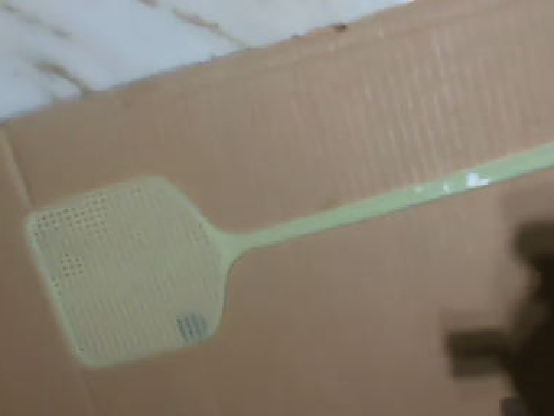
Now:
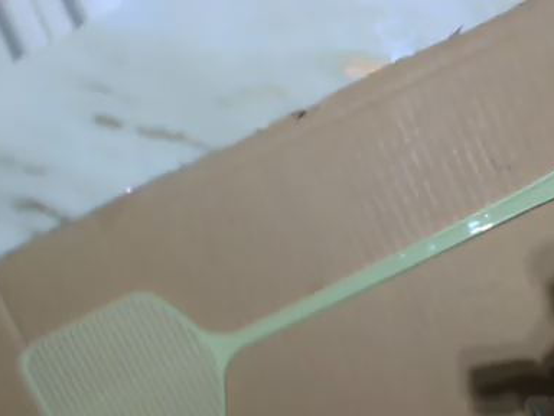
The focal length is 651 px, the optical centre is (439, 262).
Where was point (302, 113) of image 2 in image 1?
[342, 26]
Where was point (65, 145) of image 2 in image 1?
[97, 14]
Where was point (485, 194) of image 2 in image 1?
[508, 142]
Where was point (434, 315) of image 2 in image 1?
[438, 251]
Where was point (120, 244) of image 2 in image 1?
[140, 126]
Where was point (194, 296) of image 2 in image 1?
[206, 191]
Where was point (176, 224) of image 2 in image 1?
[199, 116]
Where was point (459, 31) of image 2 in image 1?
out of view
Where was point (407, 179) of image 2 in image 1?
[435, 114]
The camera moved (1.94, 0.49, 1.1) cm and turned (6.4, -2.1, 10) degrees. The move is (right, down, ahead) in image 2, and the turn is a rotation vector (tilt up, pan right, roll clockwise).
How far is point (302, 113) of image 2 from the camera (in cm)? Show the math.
Same point in image 1: (342, 26)
Lens distortion: small
With the camera's turn undone = (342, 26) rotated by (-6.4, 2.1, -10) degrees = (337, 123)
Parallax in x = 337 - 302 = 35 px
Pixels from centre = 337 - 439 = -102 px
Depth = (focal length · move right - pixels from centre · move ahead) / parallax = (651 · 1.94 - (-102) · 1.1) / 35 = (1262.94 - (-112.2)) / 35 = 1375.14 / 35 = 39.3 cm
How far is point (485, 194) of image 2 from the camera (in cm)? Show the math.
Same point in image 1: (508, 142)
Lens distortion: small
With the camera's turn undone = (508, 142) rotated by (-6.4, 2.1, -10) degrees = (516, 203)
Parallax in x = 516 - 485 = 31 px
Pixels from centre = 516 - 439 = 77 px
Depth = (focal length · move right - pixels from centre · move ahead) / parallax = (651 · 1.94 - 77 · 1.1) / 31 = (1262.94 - 84.7) / 31 = 1178.24 / 31 = 38.0 cm
